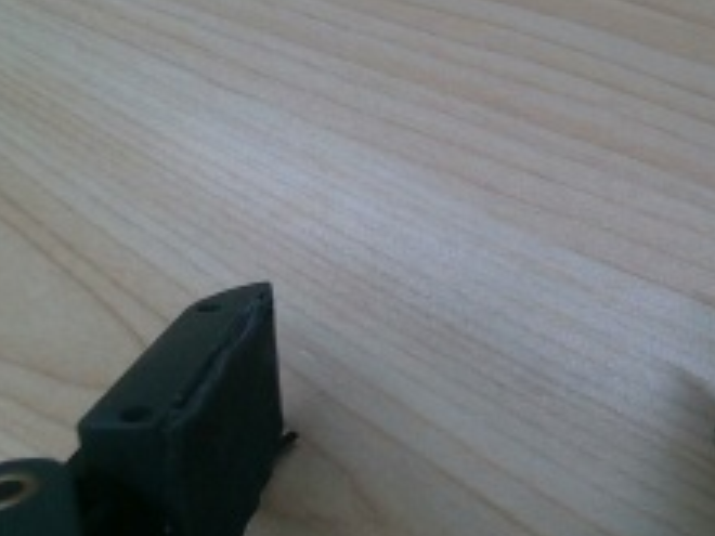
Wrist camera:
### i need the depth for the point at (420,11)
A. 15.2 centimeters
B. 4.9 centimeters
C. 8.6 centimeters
A. 15.2 centimeters

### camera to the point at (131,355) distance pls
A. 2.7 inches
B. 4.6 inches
B. 4.6 inches

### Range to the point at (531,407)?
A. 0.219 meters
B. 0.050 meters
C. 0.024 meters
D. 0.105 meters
D. 0.105 meters

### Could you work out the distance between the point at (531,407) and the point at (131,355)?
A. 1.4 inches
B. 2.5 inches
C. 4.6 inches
B. 2.5 inches

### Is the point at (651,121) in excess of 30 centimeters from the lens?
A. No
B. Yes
A. No

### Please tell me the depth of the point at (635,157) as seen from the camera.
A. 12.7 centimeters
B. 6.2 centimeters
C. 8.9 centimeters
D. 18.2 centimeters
A. 12.7 centimeters

